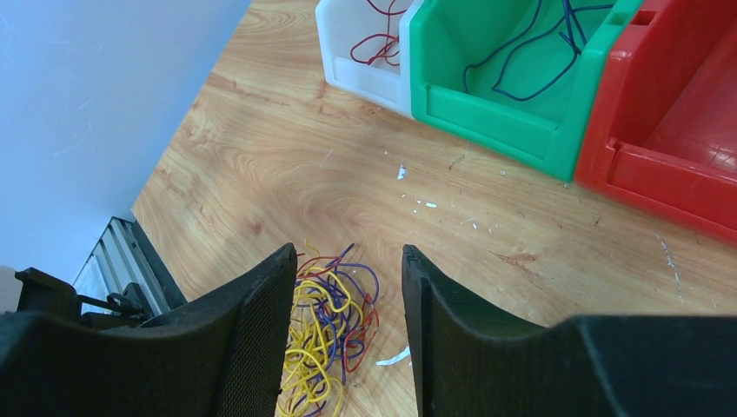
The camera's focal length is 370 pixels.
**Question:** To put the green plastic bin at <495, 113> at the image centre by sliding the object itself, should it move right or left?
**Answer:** left

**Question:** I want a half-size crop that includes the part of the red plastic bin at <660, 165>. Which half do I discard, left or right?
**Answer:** left

